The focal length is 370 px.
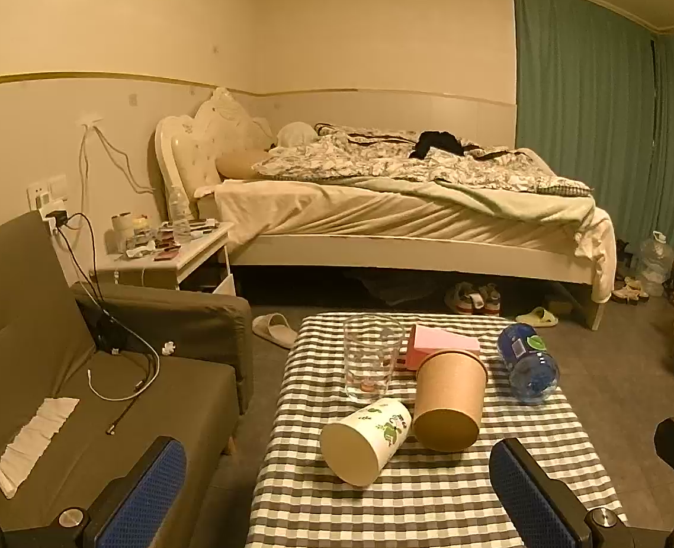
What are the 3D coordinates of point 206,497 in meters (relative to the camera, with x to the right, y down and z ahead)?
(-0.342, 0.563, 0.766)

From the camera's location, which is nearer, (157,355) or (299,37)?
(157,355)

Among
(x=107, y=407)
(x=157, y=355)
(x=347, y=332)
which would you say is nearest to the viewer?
(x=347, y=332)

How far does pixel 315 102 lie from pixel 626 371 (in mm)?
2742

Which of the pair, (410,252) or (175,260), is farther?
(410,252)

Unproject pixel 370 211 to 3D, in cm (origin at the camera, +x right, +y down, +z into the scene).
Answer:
(13.6, -26.2, 149.3)

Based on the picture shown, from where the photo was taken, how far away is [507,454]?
3.53 inches

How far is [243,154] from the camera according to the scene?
182.4cm

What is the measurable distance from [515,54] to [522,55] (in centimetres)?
8.0

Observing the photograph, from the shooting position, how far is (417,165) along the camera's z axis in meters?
1.638

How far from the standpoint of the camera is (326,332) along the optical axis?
0.587 meters

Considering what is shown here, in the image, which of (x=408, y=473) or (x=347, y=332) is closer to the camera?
(x=408, y=473)

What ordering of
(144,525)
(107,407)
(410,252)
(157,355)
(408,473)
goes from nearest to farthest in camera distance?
(144,525) < (408,473) < (107,407) < (157,355) < (410,252)

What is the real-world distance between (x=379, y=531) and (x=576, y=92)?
11.489 feet

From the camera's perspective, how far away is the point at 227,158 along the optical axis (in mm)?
1797

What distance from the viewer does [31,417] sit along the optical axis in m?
0.602

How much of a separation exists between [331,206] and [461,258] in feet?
1.926

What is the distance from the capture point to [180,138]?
149.2 cm

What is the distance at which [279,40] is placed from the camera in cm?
251.1

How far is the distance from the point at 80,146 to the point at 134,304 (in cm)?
65.1

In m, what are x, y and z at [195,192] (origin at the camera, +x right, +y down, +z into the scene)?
(-0.631, -0.387, 1.542)

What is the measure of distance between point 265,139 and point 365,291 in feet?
4.670

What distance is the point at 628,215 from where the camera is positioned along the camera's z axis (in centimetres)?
267.3
